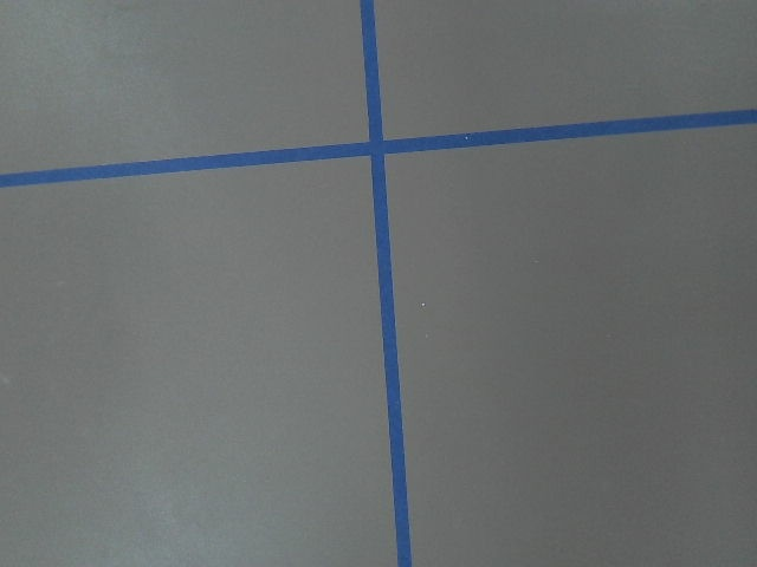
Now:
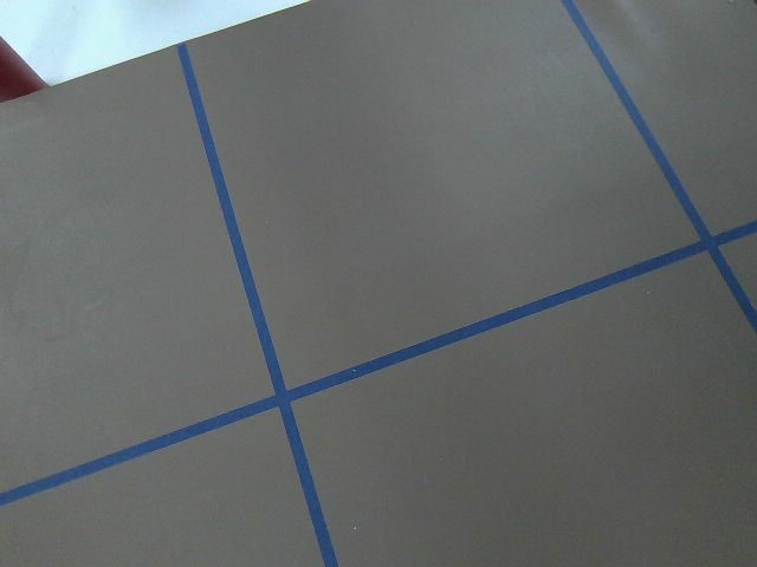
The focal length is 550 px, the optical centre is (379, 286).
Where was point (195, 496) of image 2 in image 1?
[261, 227]
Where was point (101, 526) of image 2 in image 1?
[158, 230]
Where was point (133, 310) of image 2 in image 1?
out of view
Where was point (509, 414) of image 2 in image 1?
[627, 233]
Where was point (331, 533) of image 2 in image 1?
[396, 302]
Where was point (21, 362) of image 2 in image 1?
[90, 27]
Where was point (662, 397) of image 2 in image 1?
out of view
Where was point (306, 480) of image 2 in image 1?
[383, 242]
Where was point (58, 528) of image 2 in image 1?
[113, 220]
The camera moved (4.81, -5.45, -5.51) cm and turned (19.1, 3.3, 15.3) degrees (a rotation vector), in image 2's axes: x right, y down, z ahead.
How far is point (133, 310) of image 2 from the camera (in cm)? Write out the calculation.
Same point in image 1: out of view, so can't triangulate
Depth ≈ 50.1 cm
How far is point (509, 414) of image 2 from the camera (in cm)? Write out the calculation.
Same point in image 1: (627, 233)
Lens distortion: small
With the camera's turn undone = (627, 233) rotated by (-19.1, -3.3, -15.3) degrees = (593, 356)
Disparity in x = 593 − 509 = 84 px
Pixels from centre = 593 − 379 = 214 px
Depth = (focal length × move right − pixels from centre × move ahead) / disparity = (550 × 4.81 − 214 × (-5.51)) / 84 = (2645.5 − (-1179.14)) / 84 = 3824.64 / 84 = 45.5 cm
